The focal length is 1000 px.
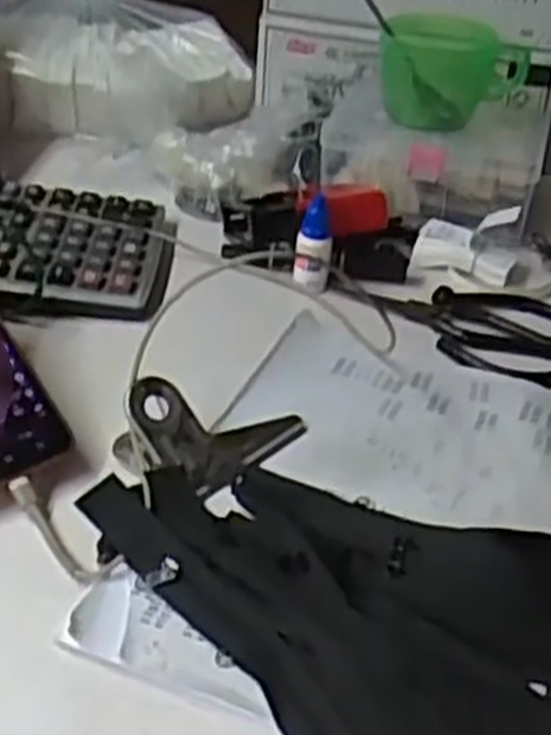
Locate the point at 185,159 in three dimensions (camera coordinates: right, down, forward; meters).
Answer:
(-0.073, -0.169, 0.812)

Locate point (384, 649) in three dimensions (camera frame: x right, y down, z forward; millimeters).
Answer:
(47, 122, 429)

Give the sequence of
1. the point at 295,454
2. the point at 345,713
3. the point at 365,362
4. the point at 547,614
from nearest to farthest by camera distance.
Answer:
the point at 345,713
the point at 547,614
the point at 295,454
the point at 365,362

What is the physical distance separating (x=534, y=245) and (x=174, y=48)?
0.382 m

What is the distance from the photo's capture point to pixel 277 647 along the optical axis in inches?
17.23

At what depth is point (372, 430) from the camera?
0.585 m

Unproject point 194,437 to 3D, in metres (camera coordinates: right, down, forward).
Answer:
(-0.044, 0.038, 0.538)

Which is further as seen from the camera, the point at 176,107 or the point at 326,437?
the point at 176,107

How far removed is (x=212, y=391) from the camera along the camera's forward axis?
73.0cm

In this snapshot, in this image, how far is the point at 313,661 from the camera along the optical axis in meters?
0.428

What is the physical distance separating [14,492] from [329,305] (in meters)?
0.276

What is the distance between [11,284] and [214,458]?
0.220 meters

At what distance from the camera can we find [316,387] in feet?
2.008

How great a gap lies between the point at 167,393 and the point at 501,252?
13.30 inches

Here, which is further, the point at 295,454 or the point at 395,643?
the point at 295,454

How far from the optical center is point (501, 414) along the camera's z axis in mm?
607

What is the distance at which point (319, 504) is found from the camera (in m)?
0.524

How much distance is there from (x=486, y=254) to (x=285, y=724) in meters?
0.446

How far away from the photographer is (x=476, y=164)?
30.76 inches

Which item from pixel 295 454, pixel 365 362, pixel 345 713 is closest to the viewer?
pixel 345 713

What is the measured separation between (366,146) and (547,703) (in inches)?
19.46

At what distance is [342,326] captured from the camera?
26.52 inches

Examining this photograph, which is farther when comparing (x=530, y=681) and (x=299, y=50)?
(x=299, y=50)
